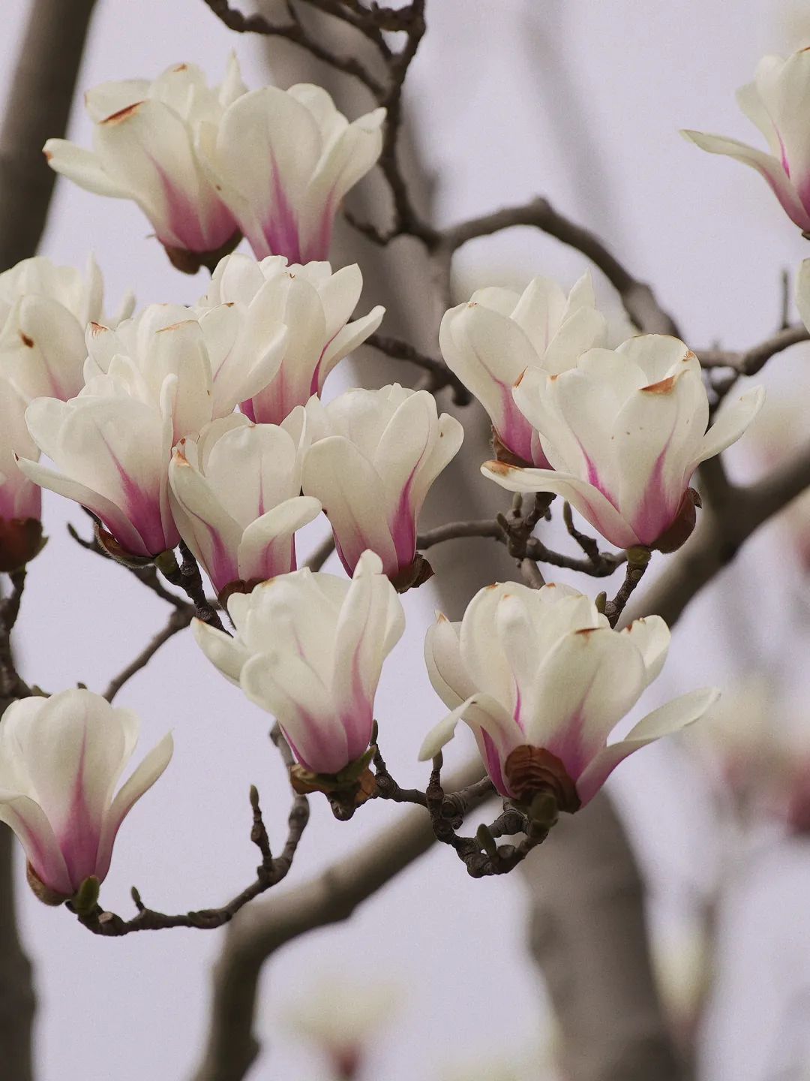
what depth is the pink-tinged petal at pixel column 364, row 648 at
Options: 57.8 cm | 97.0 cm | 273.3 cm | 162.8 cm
57.8 cm
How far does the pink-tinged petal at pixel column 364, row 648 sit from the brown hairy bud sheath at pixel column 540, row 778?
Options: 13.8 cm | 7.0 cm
7.0 cm
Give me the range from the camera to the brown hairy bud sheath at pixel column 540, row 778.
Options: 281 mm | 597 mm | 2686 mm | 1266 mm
597 mm
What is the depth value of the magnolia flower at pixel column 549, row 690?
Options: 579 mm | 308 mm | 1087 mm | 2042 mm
579 mm
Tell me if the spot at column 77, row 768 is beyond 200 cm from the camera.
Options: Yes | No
No
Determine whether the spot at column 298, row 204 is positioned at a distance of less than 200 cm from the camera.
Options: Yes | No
Yes
